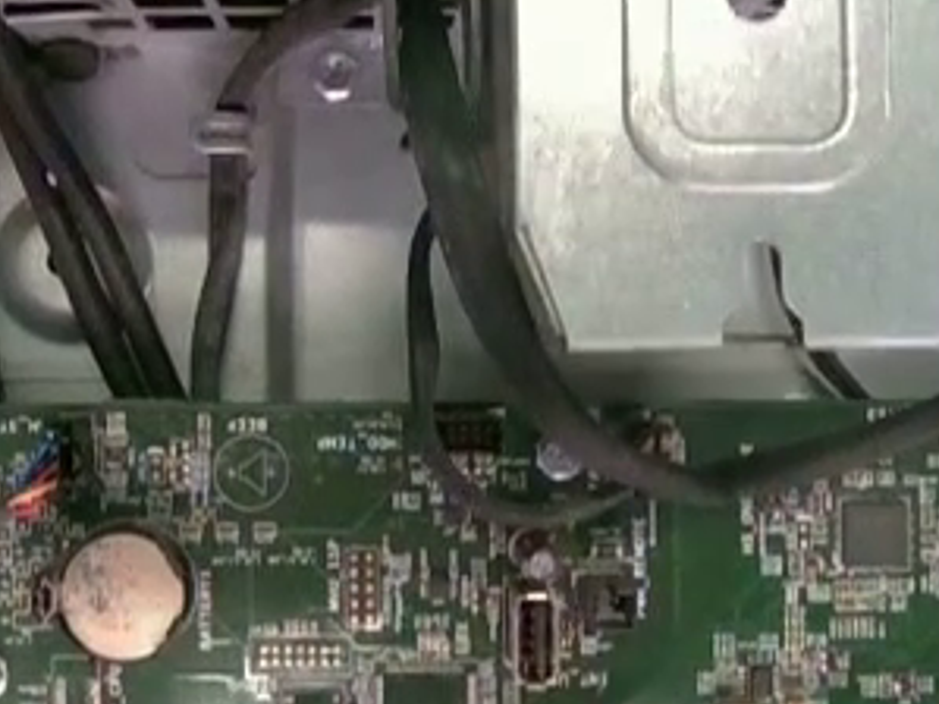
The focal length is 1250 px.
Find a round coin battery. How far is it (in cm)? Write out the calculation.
Position in the image: (127, 589)
Opposite edges: (75, 641), (170, 545)
Apparent span = √((170 − 75)² + (641 − 545)²) = 135 px
Actual span ≈ 2.2 cm
Distance = focal length × actual span / apparent span = 1250 × 2.2 / 135 = 20.4 cm
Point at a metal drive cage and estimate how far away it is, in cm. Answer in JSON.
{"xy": [761, 11], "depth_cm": 12.5}
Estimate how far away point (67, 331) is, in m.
0.221
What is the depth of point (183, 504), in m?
0.205
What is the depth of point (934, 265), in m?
0.123
